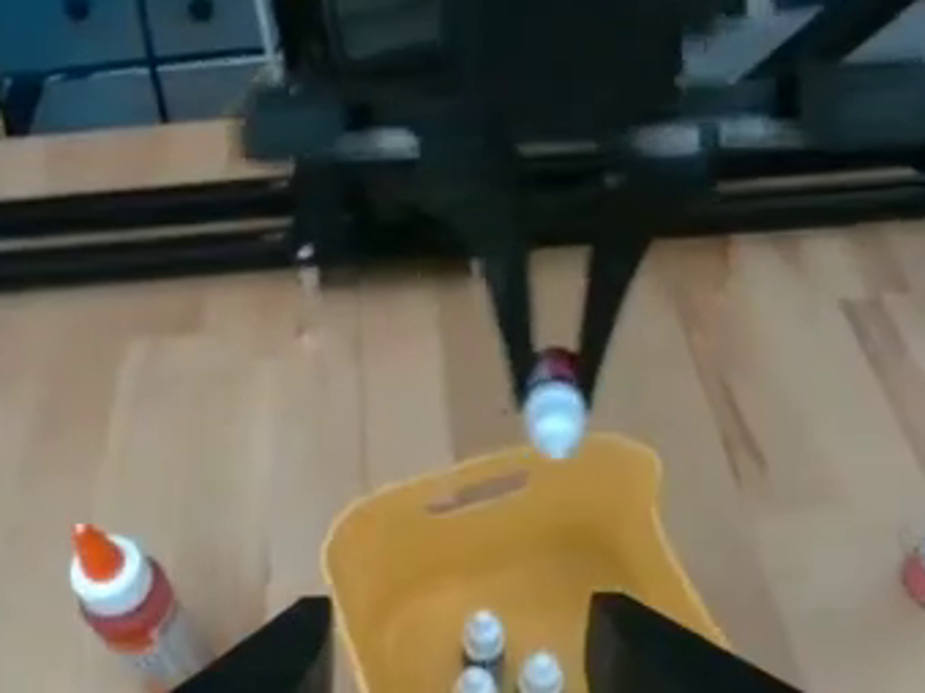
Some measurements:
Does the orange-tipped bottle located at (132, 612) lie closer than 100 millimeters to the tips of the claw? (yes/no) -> no
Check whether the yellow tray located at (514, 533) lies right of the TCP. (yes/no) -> yes
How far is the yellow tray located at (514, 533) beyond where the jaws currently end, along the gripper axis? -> 27 centimeters
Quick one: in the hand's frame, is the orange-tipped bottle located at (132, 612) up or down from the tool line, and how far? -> 11 centimeters down
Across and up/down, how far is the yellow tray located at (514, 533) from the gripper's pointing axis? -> 5 centimeters right, 11 centimeters down
